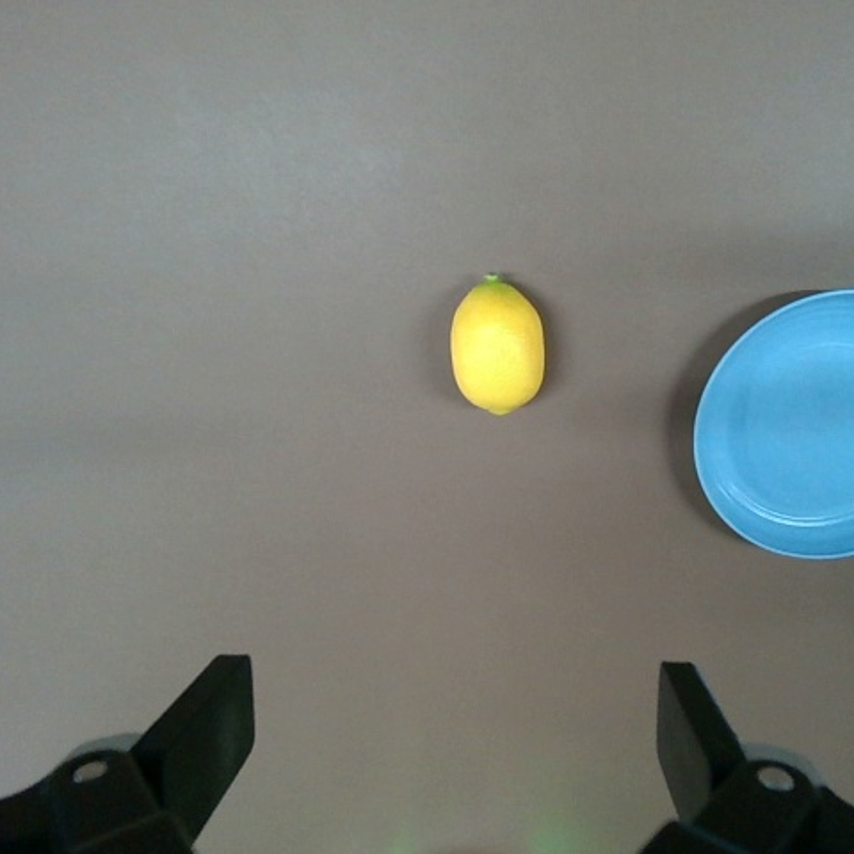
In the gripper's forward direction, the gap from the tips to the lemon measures 28.9 cm.
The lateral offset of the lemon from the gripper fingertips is 0.8 cm right.
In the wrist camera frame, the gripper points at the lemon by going up.
